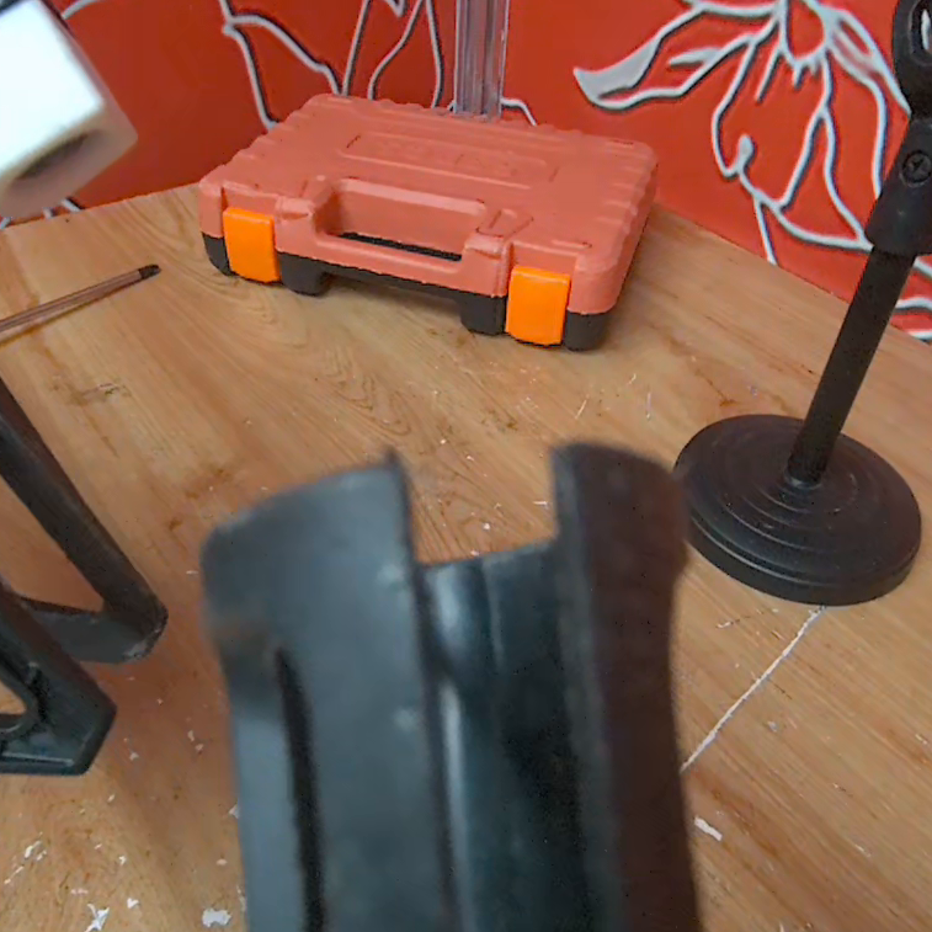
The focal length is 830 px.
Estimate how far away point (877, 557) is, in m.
0.36
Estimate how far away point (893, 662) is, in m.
0.34
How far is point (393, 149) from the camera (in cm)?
56.2
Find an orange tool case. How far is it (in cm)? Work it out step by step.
Location: (494, 216)
Opposite edges: (204, 178), (634, 251)
Size in the image = sqrt((634 - 204)^2 + (251 - 178)^2) = 436 px
Real size ≈ 27.1 cm
Distance from the camera = focal length * real size / size in the image = 830 * 27.1 / 436 = 51.6 cm
